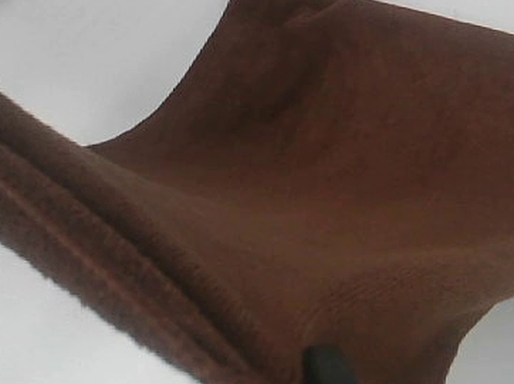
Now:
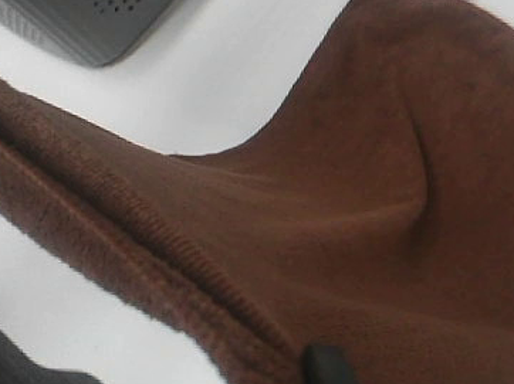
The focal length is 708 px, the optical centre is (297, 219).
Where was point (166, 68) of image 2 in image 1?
[15, 13]
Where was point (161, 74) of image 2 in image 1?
[8, 18]
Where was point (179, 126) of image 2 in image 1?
[25, 80]
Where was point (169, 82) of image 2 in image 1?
[17, 29]
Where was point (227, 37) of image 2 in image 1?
out of view
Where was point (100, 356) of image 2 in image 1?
out of view
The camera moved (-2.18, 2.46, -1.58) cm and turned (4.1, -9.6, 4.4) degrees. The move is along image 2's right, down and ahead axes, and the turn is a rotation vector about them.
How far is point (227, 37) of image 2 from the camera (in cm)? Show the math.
Match in image 1: out of view, so can't triangulate
Depth ~ 63.0 cm
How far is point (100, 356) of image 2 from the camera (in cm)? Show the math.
Match in image 1: out of view, so can't triangulate
Depth ~ 56.1 cm
